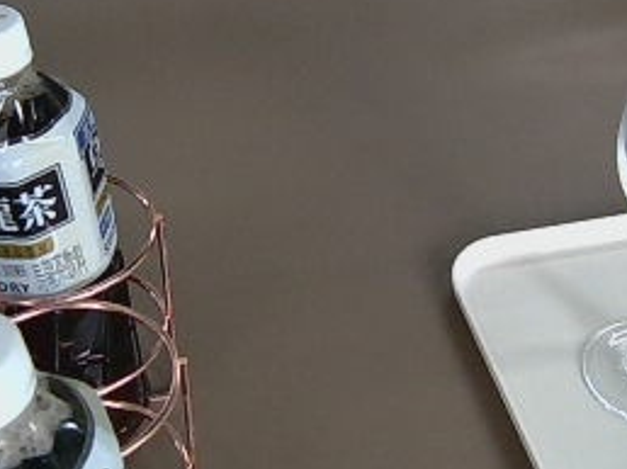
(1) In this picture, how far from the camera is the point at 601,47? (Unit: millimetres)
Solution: 792 millimetres.
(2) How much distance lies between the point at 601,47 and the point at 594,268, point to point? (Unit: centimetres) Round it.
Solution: 24 centimetres.
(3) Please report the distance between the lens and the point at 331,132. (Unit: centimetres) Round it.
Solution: 72 centimetres.
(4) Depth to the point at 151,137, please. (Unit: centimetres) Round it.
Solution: 72 centimetres.
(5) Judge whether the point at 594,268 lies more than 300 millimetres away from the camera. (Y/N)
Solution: Y.
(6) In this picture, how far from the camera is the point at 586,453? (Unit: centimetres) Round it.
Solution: 52 centimetres.
